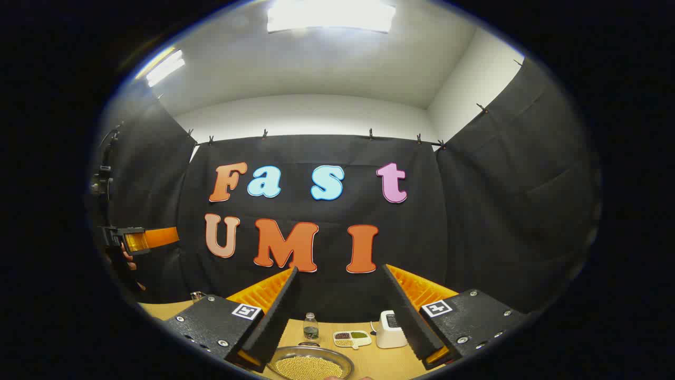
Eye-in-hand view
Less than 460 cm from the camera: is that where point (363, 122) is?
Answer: Yes
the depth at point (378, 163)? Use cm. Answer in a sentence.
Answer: From the viewpoint of this photo, point (378, 163) is 102.8 cm away.
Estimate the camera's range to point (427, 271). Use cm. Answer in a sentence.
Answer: From the viewpoint of this photo, point (427, 271) is 76.5 cm away.
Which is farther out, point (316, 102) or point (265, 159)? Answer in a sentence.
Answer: Comparing how far point (316, 102) and point (265, 159) are from the camera, the farther is point (316, 102).
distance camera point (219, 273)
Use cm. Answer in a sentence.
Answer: From the look of it, point (219, 273) is 72.6 cm from the camera.
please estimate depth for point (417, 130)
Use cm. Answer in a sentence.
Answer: From the lens, point (417, 130) is about 213.1 cm away.
